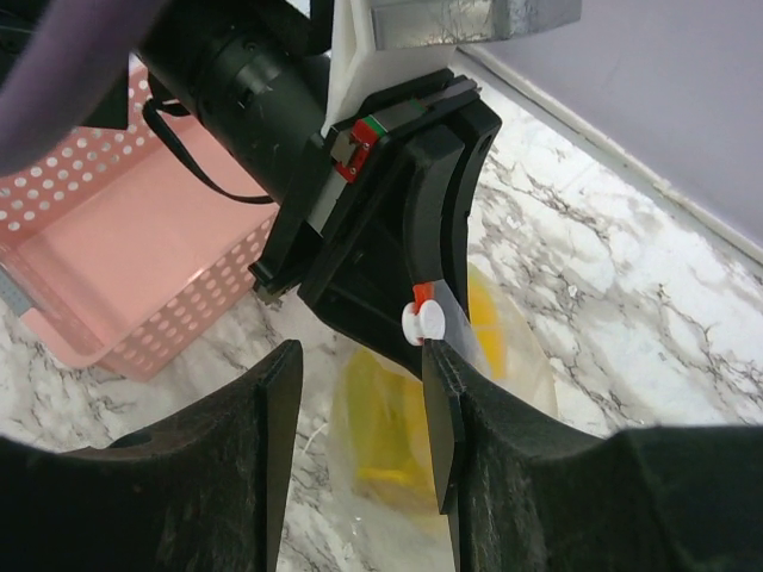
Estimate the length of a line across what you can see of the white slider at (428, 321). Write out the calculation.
Physical size ≈ 1.6 cm
Opposite edges: (402, 326), (444, 319)
Size in the image = √((444 - 402)² + (326 - 319)²) = 43 px
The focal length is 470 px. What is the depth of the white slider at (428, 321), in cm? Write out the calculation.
Distance from the camera = focal length × physical size / size in the image = 470 × 1.6 / 43 = 17.5 cm
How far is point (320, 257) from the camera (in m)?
0.183
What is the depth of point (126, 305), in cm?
40.4
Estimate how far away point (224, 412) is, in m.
0.085
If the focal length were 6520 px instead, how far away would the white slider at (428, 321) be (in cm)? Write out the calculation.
Distance from the camera = focal length × physical size / size in the image = 6520 × 1.6 / 43 = 242.6 cm
